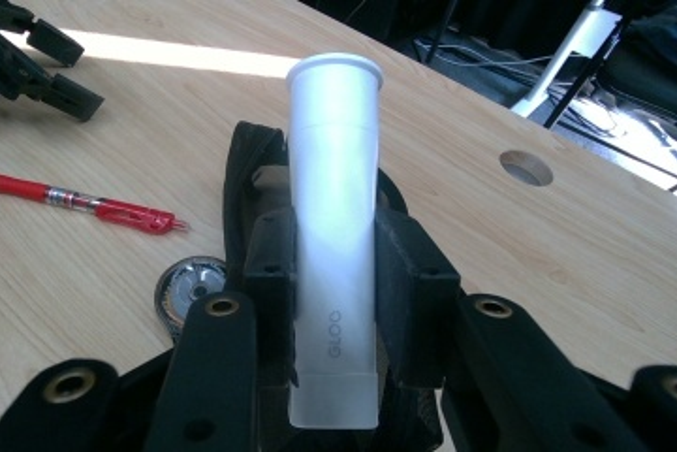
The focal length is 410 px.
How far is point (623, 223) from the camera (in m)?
0.344
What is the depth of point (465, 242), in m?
0.303
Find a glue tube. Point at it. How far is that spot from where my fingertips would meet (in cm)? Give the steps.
Where the fingertips would meet: at (325, 249), depth ≈ 11.2 cm
Glue tube: at (331, 234), depth ≈ 10.0 cm
Ahead = object depth − fingertip depth = 10.0 − 11.2 = -1.2 cm
Right of the fingertips ≈ 0.1 cm
Down from the fingertips ≈ -0.4 cm
Distance = √(ahead² + right² + down²) = √((-1.2)² + 0.1² + (-0.4)²) = 1.3 cm
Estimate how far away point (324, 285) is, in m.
0.097
